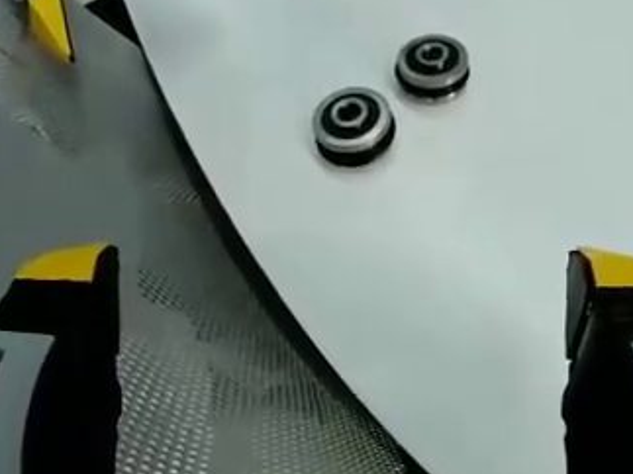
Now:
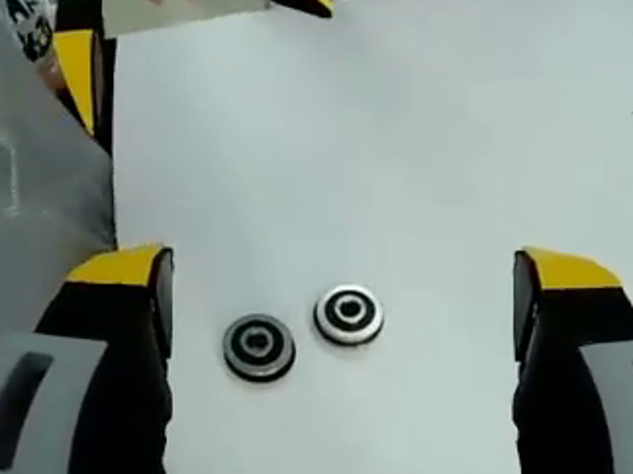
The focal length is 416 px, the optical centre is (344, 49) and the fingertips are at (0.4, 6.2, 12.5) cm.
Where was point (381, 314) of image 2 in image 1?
[465, 59]
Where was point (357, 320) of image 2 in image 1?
[442, 62]
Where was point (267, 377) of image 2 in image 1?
[364, 153]
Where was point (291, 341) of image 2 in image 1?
[385, 105]
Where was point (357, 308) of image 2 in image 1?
[440, 52]
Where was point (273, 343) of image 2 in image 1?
[367, 111]
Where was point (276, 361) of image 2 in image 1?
[372, 131]
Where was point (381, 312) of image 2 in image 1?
[465, 57]
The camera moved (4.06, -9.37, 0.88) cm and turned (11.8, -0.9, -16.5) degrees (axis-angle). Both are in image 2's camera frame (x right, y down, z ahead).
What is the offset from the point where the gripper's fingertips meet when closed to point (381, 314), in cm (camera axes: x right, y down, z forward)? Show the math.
Match in image 1: (465, 59)
Lens distortion: too large to triangulate
Estimated depth ~ 22.0 cm
Right of the camera ~ 2.3 cm
Down from the camera ~ 16.4 cm
From the fingertips = (right, down, depth) - fingertips = (2.3, 16.4, 22.0) - (0.4, 6.2, 12.5) = (1.9, 10.2, 9.5) cm
Between the fingers? no
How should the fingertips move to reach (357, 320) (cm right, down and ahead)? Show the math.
Match in image 1: (442, 62)
Lens distortion: too large to triangulate
Estimated depth ~ 21.2 cm
Right of the camera ~ 0.8 cm
Down from the camera ~ 16.3 cm
From the fingertips = (right, down, depth) - fingertips = (0.8, 16.3, 21.2) - (0.4, 6.2, 12.5) = (0.4, 10.1, 8.7) cm
Between the fingers? no
